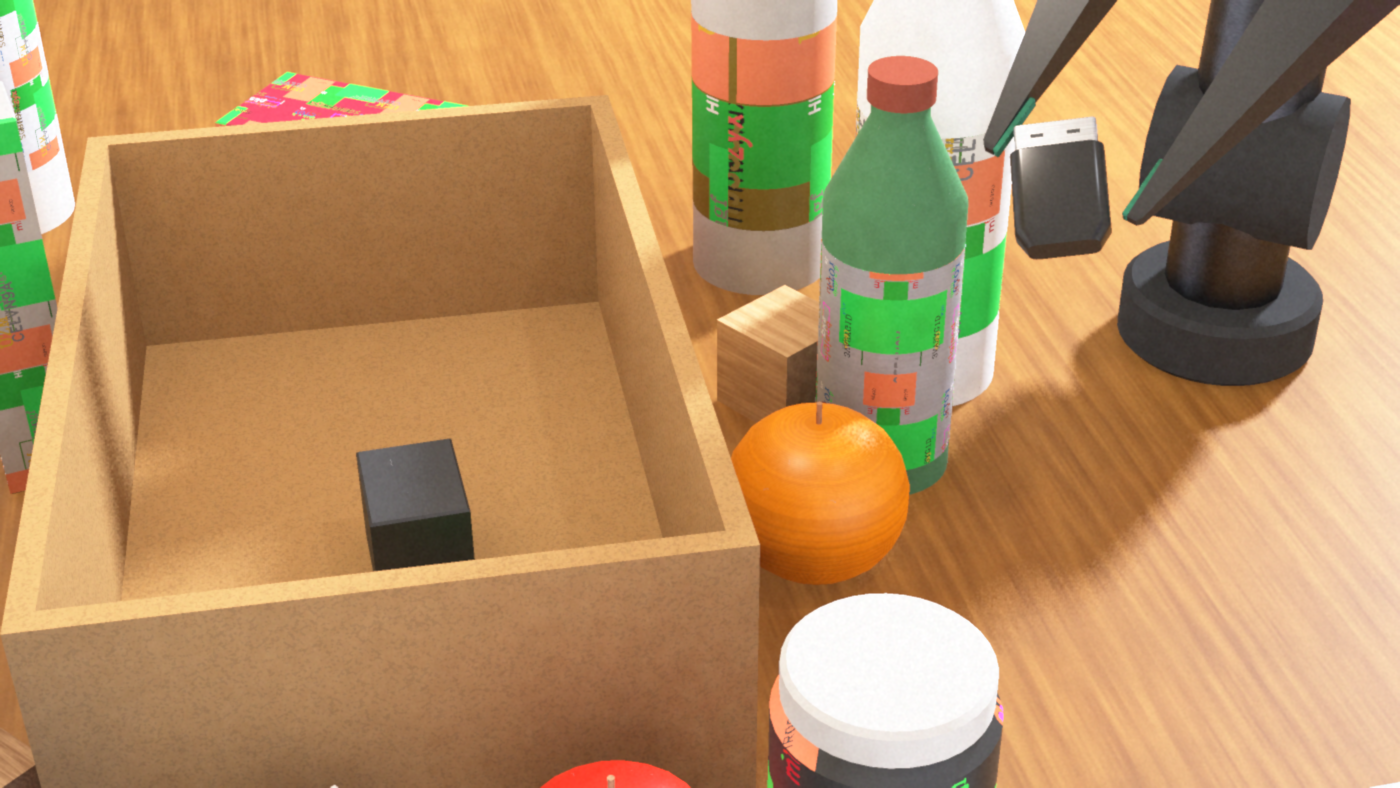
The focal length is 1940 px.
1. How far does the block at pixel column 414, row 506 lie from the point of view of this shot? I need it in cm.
82cm
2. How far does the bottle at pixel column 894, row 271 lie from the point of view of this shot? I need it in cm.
84cm
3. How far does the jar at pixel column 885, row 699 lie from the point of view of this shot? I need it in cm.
58cm
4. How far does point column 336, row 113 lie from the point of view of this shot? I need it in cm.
109cm
